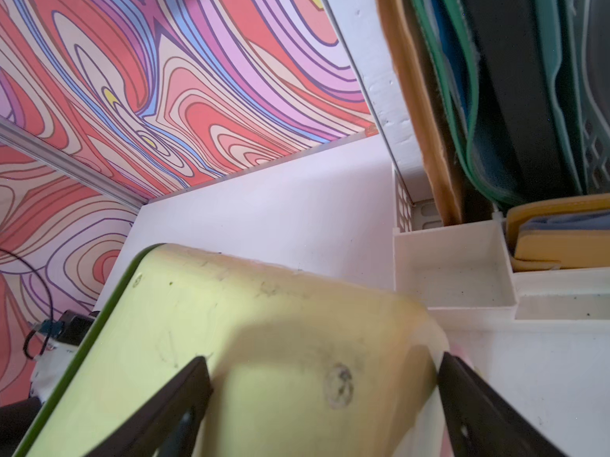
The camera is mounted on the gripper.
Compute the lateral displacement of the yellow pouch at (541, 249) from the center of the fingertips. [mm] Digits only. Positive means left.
-144
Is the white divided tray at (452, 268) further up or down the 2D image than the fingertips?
up
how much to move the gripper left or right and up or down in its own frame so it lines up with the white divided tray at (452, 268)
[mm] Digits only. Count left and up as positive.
[-130, -79]
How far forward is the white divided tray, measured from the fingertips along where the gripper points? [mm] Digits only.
170
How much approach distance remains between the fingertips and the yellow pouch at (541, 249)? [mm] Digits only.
92
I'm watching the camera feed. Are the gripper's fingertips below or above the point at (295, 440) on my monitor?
above
